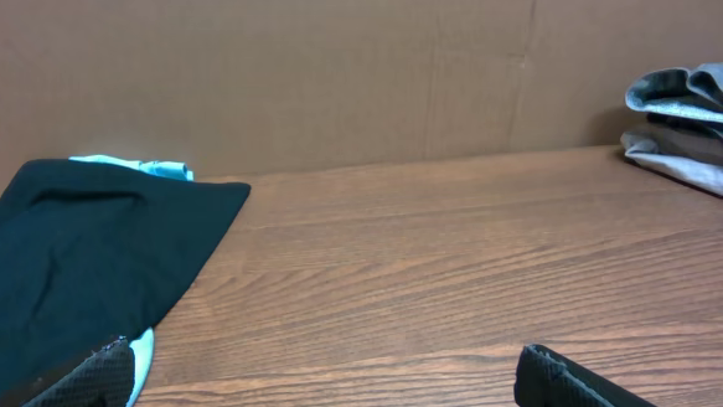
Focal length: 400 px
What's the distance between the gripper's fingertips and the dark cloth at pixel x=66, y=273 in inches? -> 14.0 in, roughly.
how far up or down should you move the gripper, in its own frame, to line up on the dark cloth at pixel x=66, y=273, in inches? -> Move the gripper 5.2 in down.
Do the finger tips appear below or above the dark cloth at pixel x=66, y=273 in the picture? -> The finger tips appear below the dark cloth at pixel x=66, y=273 in the picture.
